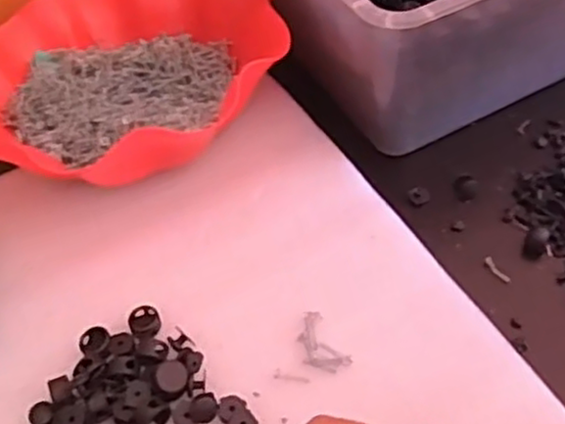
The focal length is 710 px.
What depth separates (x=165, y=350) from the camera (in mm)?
393

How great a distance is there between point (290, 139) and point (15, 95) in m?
0.20

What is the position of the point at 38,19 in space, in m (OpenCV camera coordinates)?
(-0.188, -0.150, 0.543)

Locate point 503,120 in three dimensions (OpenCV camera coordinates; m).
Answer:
(0.161, -0.066, 0.505)

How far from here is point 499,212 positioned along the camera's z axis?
453 millimetres

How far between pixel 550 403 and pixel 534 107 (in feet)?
0.76

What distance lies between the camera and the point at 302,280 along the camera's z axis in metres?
0.42

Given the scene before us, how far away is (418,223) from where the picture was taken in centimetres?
45.3

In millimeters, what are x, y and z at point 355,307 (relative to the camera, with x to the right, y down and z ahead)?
(42, 53, 403)

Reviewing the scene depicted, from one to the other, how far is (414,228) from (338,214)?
0.05 m

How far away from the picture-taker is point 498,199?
0.46 metres

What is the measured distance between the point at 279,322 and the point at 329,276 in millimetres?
40

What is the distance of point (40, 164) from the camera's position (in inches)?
16.90

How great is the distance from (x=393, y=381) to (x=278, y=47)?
212 mm

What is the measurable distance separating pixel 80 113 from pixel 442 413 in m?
0.29

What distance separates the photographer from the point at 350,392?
14.95 inches

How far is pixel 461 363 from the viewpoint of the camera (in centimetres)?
38.1

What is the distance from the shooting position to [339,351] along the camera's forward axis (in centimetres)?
39.1
